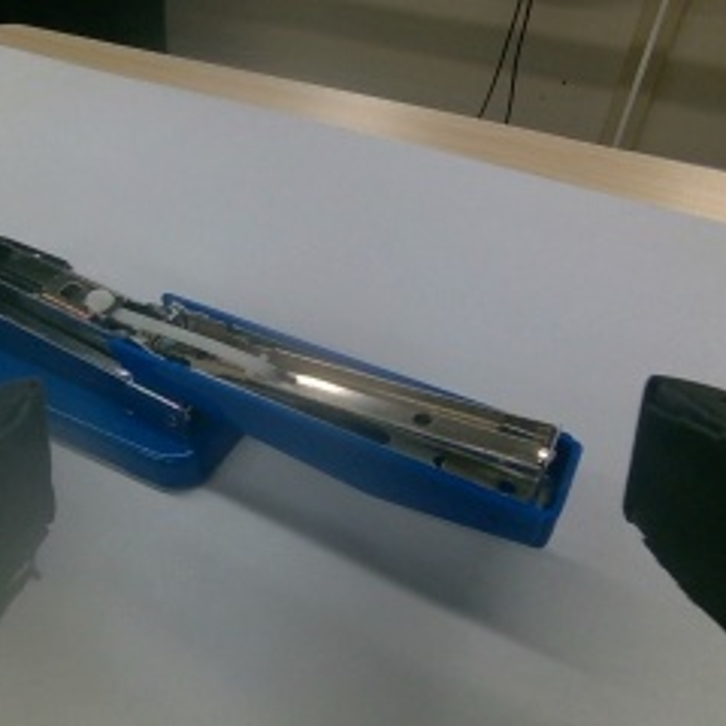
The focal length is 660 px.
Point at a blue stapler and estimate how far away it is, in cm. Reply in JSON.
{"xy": [167, 376], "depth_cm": 16.7}
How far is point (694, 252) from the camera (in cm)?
25.3
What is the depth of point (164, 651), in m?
0.14
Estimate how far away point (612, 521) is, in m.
0.16
